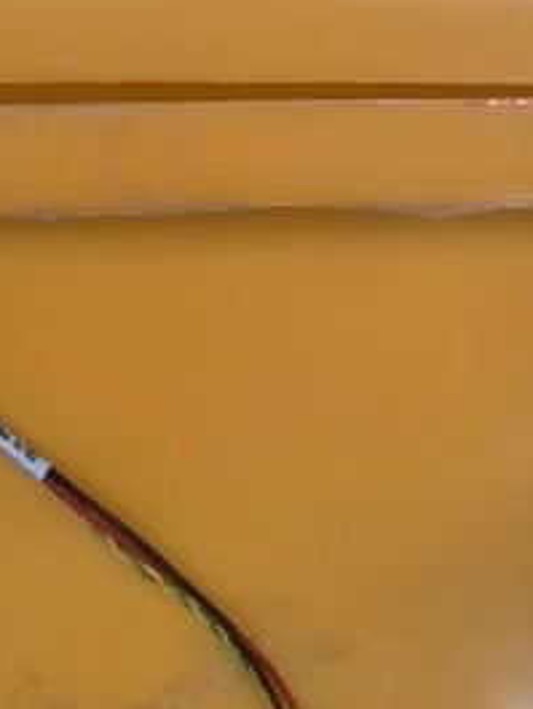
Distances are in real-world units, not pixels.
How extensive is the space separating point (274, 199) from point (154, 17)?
0.03 meters

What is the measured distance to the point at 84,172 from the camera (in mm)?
149

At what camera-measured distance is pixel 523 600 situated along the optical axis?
25.8cm

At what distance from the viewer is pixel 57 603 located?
23.9 cm

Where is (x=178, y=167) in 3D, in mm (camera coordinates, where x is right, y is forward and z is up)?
(-13, 152, 27)

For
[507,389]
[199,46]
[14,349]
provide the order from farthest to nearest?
[507,389], [14,349], [199,46]

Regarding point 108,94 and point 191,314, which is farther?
point 191,314

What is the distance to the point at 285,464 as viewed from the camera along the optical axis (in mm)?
239

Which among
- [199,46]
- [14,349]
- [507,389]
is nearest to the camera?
[199,46]

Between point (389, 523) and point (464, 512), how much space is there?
0.67 inches

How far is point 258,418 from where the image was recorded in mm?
235

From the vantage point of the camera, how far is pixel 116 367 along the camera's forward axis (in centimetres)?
22.6

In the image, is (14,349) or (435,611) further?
(435,611)

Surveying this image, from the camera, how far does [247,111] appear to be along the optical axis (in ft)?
0.49

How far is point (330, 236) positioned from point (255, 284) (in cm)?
1.8

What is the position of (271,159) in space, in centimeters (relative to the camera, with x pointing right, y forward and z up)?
(0.0, 15.4, 2.8)

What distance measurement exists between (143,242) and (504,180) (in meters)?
0.08

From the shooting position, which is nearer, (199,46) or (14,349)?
(199,46)

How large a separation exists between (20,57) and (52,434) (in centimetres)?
10.4

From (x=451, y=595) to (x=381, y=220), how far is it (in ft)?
0.30

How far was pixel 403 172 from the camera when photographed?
0.516 ft

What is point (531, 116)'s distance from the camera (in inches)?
6.22

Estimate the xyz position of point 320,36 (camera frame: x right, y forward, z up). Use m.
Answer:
(0.007, 0.150, 0.044)
